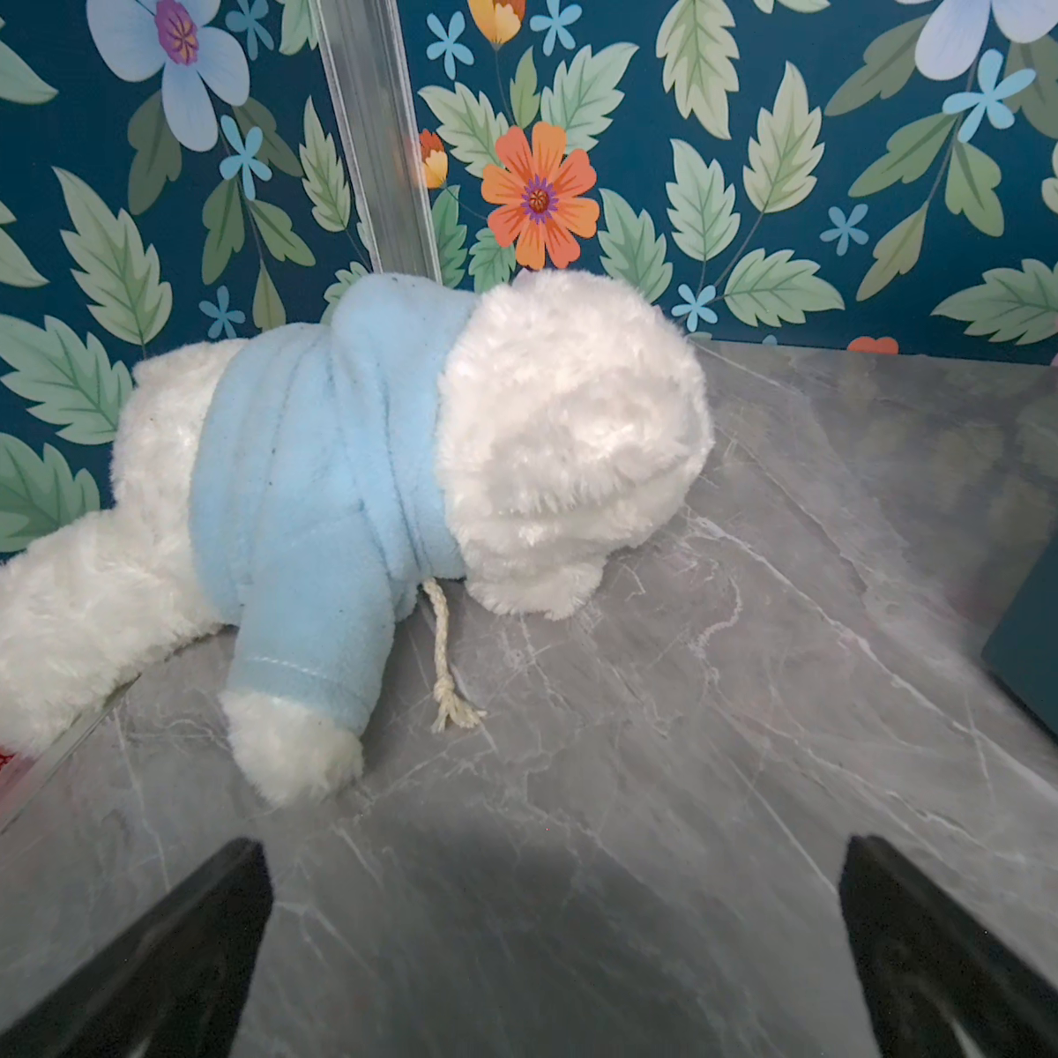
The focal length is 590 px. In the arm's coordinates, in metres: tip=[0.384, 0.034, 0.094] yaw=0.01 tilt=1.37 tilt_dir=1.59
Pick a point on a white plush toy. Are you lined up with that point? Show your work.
White plush toy: at (480, 438)
Where the gripper would land, going straight down: (581, 1027)
Gap right in the image ≈ -0.025 m
Gap up in the image ≈ 0.109 m
Image right, in the arm's axes = (cos(yaw), sin(yaw)) = (cos(0.01), sin(0.01)) = (1.000, 0.010)
Image up, in the arm's axes = (-sin(yaw), cos(yaw)) = (-0.010, 1.000)
Move = gap right × image right + gap up × image up = -0.025 × (1.000, 0.010) + 0.109 × (-0.010, 1.000) = (-0.026, 0.109) m
Target = tip + move = (0.384, 0.034) + (-0.026, 0.109) = (0.358, 0.143) m
Length of the move = √((-0.026)² + 0.109²) = 0.112 m
Lined up (within 0.02 m)? 0.112 ≥ 0.02, so no
